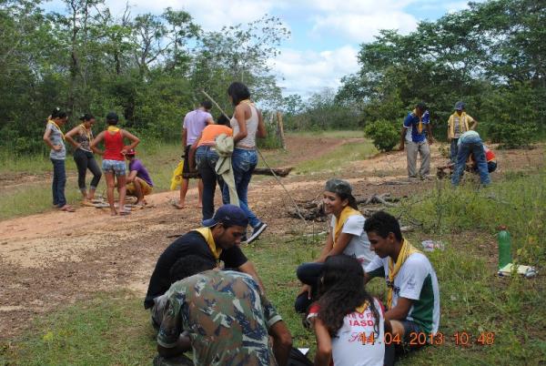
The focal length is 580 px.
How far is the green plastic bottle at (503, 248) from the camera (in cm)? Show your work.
Edge pixels: (502, 226), (503, 267)
Real span: about 34.9 cm
Span in the image = sqrt((503 - 502)^2 + (267 - 226)^2) = 41 px
Depth = focal length * real span / span in the image = 580 * 34.9 / 41 = 493.7 cm
